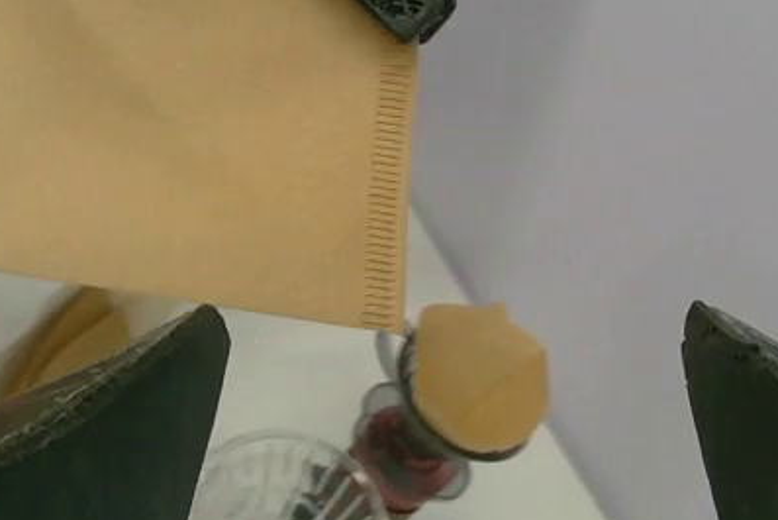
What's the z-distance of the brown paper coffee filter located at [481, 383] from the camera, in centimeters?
About 49.7 centimetres.
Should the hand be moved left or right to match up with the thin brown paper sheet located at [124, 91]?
Left.
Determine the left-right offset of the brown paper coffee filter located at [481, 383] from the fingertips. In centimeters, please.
0.9 centimetres to the right.
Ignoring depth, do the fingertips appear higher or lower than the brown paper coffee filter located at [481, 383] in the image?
Higher.
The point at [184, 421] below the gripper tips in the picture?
Yes.
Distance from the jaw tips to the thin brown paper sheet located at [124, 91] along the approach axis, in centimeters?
About 3.9 centimetres.
